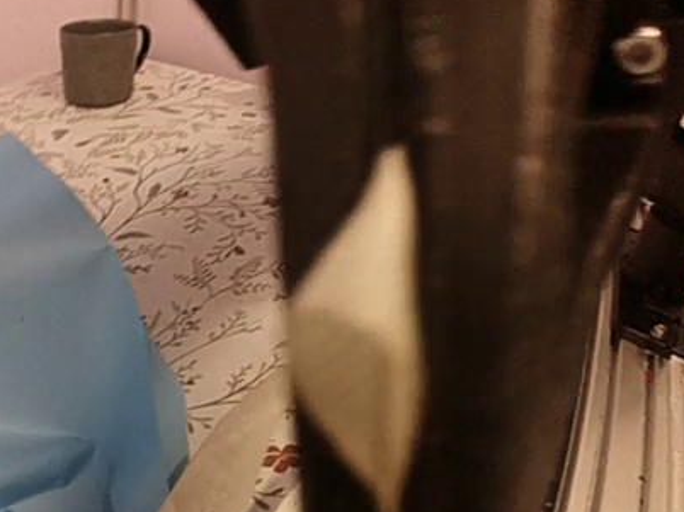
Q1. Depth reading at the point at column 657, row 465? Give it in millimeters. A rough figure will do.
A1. 286 millimetres

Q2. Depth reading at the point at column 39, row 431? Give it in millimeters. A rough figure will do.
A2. 161 millimetres

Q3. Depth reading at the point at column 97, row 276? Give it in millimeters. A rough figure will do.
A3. 159 millimetres

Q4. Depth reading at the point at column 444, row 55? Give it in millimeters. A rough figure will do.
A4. 34 millimetres

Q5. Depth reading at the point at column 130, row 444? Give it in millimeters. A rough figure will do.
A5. 159 millimetres

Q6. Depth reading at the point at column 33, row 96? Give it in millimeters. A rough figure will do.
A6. 612 millimetres

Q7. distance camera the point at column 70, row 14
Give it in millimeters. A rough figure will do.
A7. 724 millimetres

